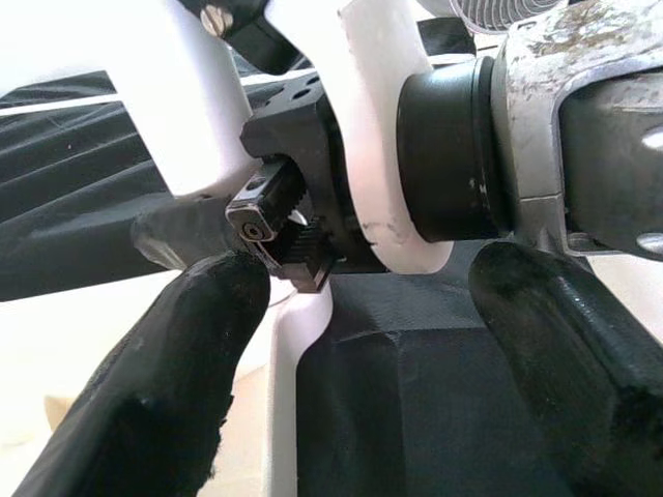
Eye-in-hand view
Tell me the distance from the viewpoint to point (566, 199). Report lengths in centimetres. 8.6 centimetres.
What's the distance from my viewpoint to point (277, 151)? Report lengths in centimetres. 11.0 centimetres.
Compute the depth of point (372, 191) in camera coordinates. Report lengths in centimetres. 9.5 centimetres.
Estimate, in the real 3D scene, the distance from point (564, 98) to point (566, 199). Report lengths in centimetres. 2.0 centimetres.
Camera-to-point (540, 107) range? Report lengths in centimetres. 7.9 centimetres.
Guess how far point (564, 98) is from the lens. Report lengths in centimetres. 7.9 centimetres.
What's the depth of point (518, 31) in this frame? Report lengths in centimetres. 8.8 centimetres.
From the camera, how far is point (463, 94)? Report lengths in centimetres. 8.6 centimetres.
